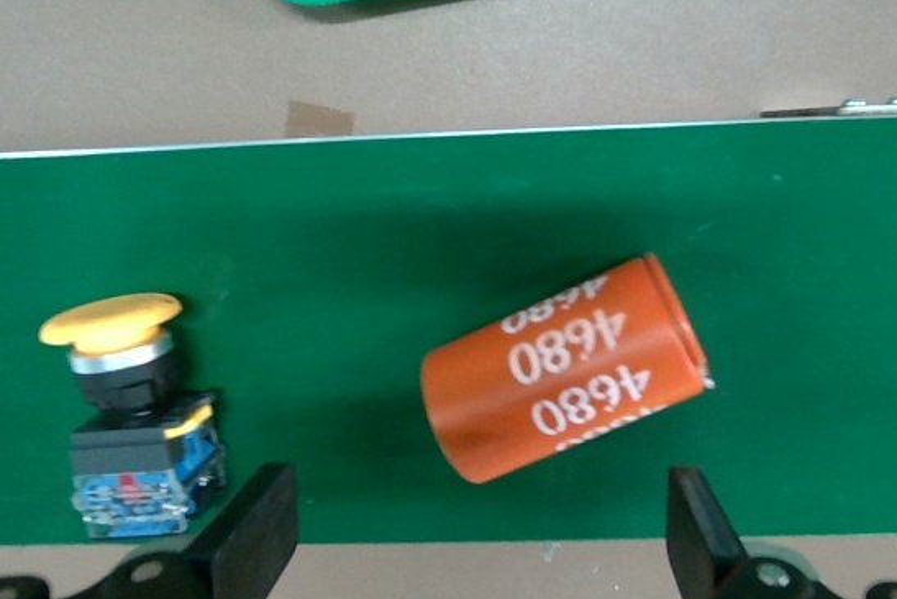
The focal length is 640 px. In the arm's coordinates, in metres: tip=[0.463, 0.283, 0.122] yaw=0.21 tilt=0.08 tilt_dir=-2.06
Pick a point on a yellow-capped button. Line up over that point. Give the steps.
Yellow-capped button: at (115, 324)
Where the gripper would land: (494, 445)
Error right in the image ≈ -0.121 m
Error up in the image ≈ 0.032 m
Image right, in the arm's axes = (cos(yaw), sin(yaw)) = (cos(0.21), sin(0.21)) = (0.978, 0.208)
Image up, in the arm's axes = (-sin(yaw), cos(yaw)) = (-0.208, 0.978)
Move = error right * image right + error up * image up = -0.121 * (0.978, 0.208) + 0.032 * (-0.208, 0.978) = (-0.125, 0.006) m
Goal = tip + move = (0.463, 0.283) + (-0.125, 0.006) = (0.338, 0.289) m
Length of the move = sqrt((-0.125)^2 + 0.006^2) = 0.125 m
Lined up before the move (within 0.02 m)? 0.125 >= 0.02, so no
